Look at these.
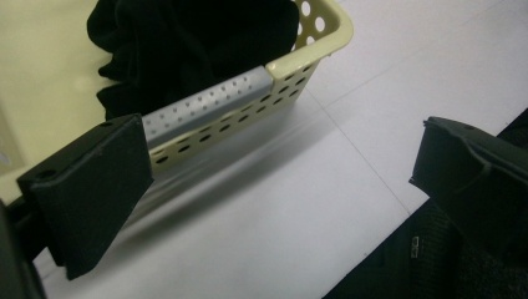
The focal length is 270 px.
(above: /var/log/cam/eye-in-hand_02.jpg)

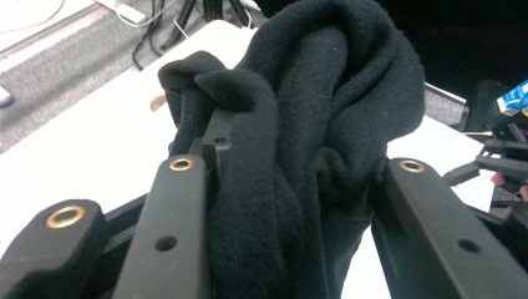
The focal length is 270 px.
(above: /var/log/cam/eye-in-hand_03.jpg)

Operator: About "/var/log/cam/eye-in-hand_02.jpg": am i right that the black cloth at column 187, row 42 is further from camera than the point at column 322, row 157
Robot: No.
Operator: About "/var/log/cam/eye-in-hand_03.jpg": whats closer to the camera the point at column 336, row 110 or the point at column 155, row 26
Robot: The point at column 336, row 110.
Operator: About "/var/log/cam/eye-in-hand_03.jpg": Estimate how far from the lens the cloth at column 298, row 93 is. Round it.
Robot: 9 centimetres.
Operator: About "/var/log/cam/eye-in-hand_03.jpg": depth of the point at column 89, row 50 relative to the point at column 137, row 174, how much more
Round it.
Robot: 114 centimetres.
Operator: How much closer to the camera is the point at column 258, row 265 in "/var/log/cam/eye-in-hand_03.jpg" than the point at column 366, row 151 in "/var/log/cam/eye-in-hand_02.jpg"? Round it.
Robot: 16 centimetres.
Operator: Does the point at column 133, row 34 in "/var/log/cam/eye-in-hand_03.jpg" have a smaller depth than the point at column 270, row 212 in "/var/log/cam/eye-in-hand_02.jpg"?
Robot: No.
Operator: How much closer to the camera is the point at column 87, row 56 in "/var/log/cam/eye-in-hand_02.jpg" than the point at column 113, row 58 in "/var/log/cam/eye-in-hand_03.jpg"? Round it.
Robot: 132 centimetres.
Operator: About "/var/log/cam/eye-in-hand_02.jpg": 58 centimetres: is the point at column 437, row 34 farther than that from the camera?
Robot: No.
